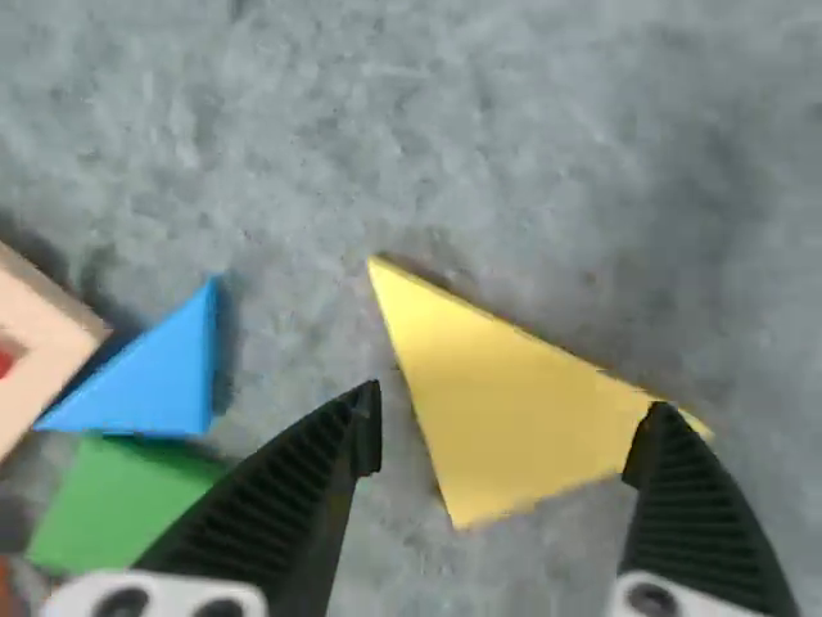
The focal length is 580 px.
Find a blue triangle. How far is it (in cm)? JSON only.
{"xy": [152, 388], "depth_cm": 12.2}
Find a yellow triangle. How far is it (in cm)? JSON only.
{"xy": [523, 423], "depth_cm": 13.5}
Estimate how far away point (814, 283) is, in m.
0.15
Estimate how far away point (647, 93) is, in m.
0.13
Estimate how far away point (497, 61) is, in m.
0.12
